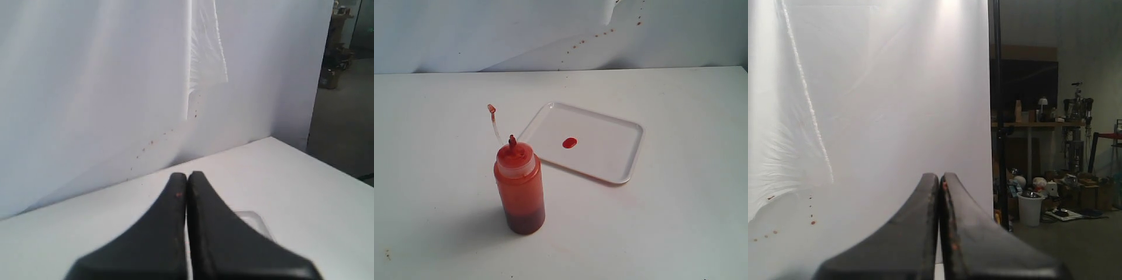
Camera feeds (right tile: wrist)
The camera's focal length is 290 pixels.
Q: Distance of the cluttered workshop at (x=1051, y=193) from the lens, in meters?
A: 3.260 m
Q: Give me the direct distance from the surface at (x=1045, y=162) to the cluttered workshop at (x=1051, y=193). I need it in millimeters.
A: 457 mm
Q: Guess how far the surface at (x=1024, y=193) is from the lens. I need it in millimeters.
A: 3181 mm
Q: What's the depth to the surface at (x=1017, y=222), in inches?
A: 117.7 in
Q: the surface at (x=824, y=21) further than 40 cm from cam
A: Yes
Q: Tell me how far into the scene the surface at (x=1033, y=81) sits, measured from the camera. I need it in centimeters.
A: 348.9 cm
